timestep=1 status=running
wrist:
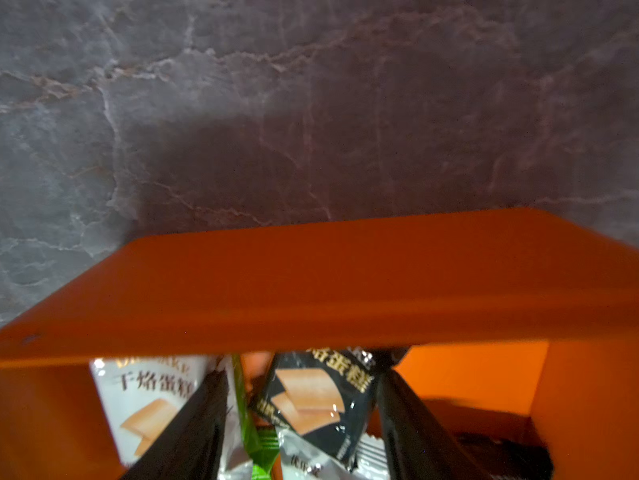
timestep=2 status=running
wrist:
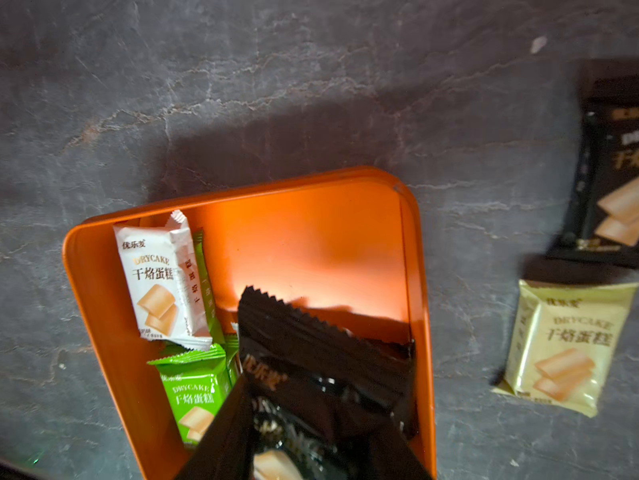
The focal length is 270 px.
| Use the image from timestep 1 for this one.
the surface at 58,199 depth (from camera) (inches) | 4 |
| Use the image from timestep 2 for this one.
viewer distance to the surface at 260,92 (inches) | 6 |
